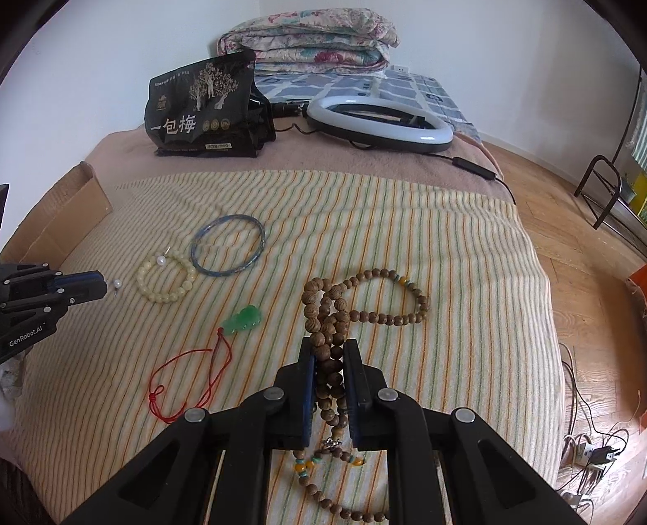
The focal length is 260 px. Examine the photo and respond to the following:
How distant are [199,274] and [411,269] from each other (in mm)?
174

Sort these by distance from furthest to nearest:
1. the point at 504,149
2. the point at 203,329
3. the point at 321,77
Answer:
the point at 504,149 > the point at 321,77 > the point at 203,329

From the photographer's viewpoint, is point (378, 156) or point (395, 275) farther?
point (378, 156)

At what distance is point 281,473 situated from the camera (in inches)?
4.24

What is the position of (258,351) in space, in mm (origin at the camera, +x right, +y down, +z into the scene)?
(-43, 58, 157)

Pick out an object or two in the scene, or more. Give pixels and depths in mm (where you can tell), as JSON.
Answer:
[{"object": "pearl earring", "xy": [116, 284], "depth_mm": 188}, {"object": "long wooden bead necklace", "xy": [367, 315]}, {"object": "ring light", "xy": [379, 124]}]

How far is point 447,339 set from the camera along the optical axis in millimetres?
159

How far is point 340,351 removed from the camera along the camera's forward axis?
0.110 m

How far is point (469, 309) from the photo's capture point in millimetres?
173

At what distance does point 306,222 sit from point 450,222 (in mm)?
139

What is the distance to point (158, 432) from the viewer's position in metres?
0.116

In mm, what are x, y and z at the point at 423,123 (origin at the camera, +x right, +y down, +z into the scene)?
(173, -247, 377)

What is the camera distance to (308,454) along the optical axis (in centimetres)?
11.5

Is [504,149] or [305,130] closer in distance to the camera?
[305,130]

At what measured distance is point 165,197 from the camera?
269mm

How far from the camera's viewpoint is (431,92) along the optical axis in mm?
750

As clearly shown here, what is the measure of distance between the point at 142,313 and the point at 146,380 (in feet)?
0.191

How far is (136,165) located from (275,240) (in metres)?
0.371
